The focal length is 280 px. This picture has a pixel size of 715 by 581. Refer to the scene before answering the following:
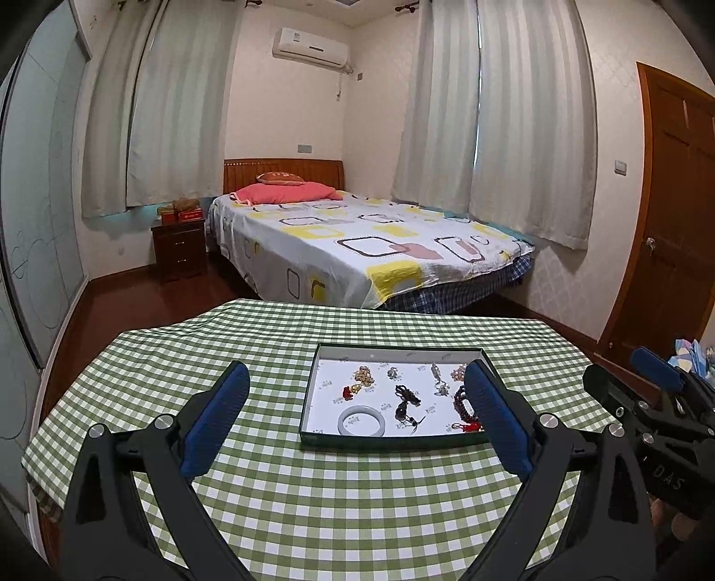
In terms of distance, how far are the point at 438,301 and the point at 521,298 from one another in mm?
1168

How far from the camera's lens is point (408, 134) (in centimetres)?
208.2

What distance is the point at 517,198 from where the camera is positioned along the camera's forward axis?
5.050 ft

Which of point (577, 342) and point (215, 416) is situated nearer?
point (215, 416)

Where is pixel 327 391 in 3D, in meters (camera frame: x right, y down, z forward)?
(-0.052, 0.172, 0.436)

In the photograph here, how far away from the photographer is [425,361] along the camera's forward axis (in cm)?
51.8

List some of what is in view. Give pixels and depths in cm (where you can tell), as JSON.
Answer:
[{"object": "bed", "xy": [358, 250], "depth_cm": 94.2}, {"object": "brown door", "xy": [662, 233]}, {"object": "green checked table", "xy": [313, 514], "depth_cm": 23.6}, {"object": "wooden nightstand", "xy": [179, 250], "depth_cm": 185.9}, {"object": "white bangle", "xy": [361, 420]}, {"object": "dark green tray", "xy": [389, 440], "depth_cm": 32.0}]

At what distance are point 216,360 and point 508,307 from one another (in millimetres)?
1888

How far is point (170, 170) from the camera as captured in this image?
1771 millimetres

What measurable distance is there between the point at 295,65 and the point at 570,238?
9.722 feet

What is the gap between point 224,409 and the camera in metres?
0.09

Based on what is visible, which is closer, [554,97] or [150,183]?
[554,97]

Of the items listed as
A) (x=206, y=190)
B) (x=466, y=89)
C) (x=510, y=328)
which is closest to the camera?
(x=510, y=328)

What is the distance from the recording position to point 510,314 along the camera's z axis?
1726 mm

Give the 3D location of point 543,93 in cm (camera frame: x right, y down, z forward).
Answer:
(122.0, -128.5, 115.8)

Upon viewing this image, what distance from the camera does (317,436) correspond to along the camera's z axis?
319 mm

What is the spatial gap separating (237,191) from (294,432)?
231.6 centimetres

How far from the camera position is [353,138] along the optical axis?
2.75 m
